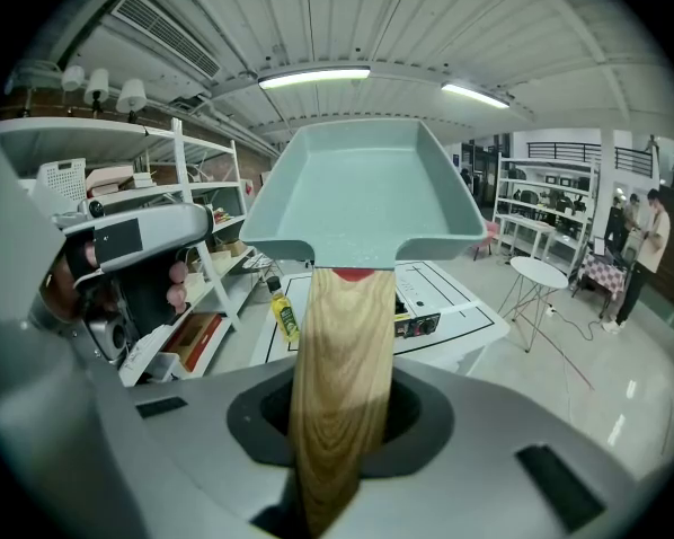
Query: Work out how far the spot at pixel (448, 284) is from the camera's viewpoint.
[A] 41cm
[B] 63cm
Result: B
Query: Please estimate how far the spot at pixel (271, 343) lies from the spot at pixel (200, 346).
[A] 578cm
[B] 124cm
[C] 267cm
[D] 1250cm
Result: B
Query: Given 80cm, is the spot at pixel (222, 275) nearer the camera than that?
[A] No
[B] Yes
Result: A
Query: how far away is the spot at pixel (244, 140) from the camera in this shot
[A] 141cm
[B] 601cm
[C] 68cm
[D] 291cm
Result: D
